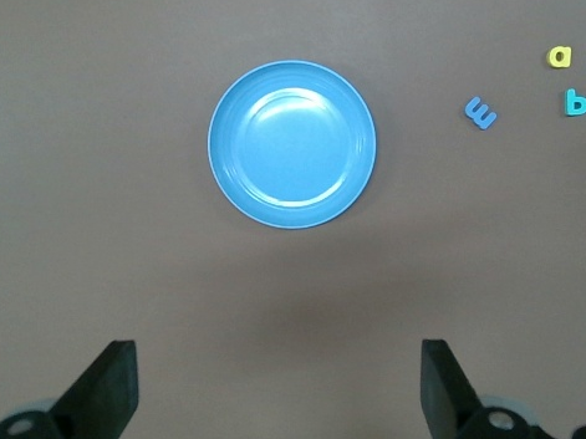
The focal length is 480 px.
The along-axis distance from the fingertips to the blue plate at pixel <291, 134> works out to 17 in.
From the wrist cam's viewpoint, getting the tool on the blue plate at pixel <291, 134> means going up.
